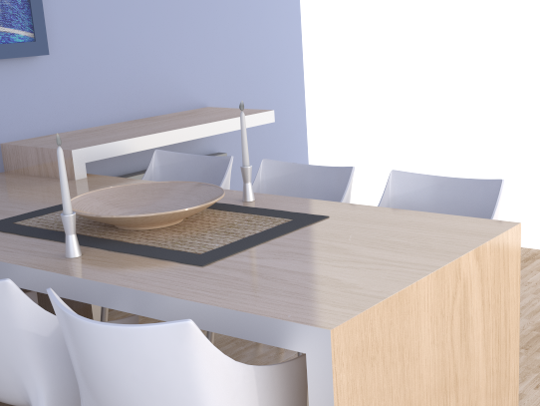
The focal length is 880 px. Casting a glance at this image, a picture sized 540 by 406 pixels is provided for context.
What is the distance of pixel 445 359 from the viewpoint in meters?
2.29

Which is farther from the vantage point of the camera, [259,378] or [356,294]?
[356,294]

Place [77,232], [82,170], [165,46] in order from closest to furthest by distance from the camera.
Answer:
[77,232] → [82,170] → [165,46]

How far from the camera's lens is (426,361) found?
2207mm

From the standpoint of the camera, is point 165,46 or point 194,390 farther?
point 165,46

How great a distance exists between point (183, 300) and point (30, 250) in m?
0.72

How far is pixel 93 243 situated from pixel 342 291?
90cm

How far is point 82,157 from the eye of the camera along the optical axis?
3698 mm

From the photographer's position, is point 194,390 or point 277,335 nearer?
point 194,390

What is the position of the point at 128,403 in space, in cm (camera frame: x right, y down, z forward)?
(-30, 43, 190)

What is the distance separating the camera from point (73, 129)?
13.9 ft

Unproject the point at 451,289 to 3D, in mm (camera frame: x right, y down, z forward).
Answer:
(476, 227, 2278)

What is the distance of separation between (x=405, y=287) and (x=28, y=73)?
249cm

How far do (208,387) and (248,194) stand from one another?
4.40ft

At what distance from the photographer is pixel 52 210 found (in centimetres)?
313

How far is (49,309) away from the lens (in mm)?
3995

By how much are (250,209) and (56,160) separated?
112cm

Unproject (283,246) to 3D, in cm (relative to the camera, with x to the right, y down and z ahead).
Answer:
(4, 12, 251)

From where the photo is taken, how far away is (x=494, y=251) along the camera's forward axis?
2470 millimetres

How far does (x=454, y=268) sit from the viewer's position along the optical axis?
2281mm

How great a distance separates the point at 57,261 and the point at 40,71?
1.78 meters

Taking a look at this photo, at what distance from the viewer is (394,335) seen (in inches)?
81.1

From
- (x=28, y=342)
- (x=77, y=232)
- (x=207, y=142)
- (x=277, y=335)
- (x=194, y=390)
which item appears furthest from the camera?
(x=207, y=142)
